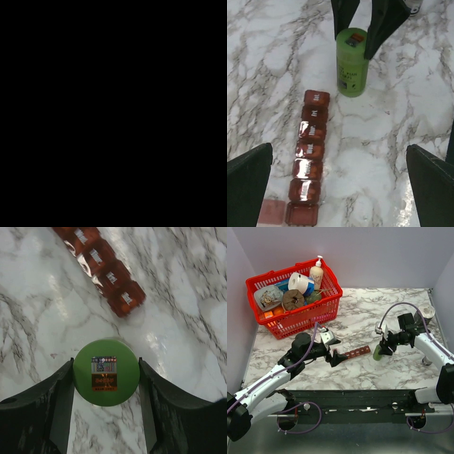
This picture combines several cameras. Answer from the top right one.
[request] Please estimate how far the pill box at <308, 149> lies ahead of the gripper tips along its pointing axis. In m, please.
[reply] 0.102 m
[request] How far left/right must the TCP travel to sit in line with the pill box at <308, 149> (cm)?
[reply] 4.9 cm left
